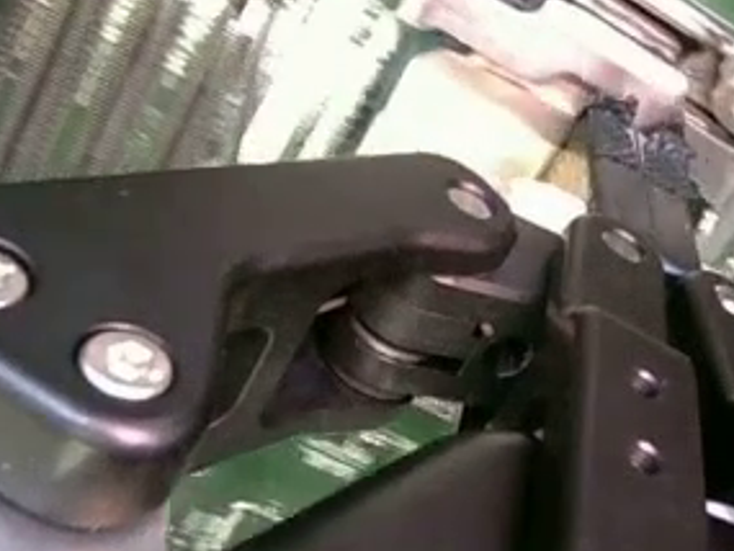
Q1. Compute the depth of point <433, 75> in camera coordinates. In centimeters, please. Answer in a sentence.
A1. From the viewpoint of this photo, point <433, 75> is 14.5 cm away.

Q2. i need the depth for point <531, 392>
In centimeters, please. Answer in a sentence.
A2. In camera coordinates, point <531, 392> has a depth of 9.9 cm.

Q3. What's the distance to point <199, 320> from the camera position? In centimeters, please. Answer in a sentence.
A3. The depth of point <199, 320> is 7.9 cm.

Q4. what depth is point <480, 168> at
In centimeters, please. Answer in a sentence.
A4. Point <480, 168> has a depth from the camera of 15.2 cm.

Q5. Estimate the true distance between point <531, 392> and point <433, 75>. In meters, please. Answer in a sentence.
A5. The distance from point <531, 392> to point <433, 75> is 0.062 m.

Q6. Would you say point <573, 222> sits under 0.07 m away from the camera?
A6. No

